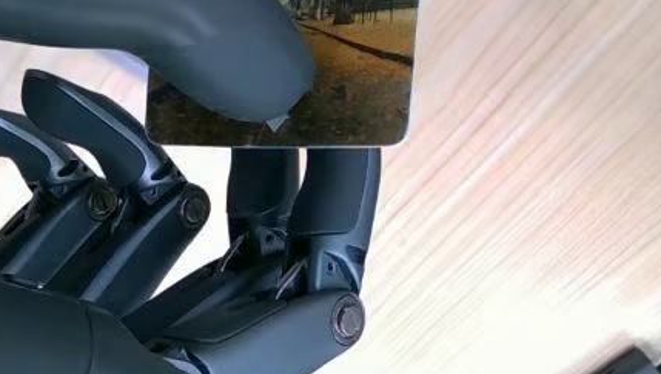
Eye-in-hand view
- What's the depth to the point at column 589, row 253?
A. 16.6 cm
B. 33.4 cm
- B
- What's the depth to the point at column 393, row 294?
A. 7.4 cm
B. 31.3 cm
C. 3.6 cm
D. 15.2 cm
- B
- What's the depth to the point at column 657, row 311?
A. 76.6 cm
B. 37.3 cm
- B
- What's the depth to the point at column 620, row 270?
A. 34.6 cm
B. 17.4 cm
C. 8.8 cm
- A
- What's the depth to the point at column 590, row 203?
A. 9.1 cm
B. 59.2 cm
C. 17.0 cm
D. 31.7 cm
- D
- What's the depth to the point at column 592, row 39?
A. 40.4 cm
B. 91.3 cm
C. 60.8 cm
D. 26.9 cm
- D
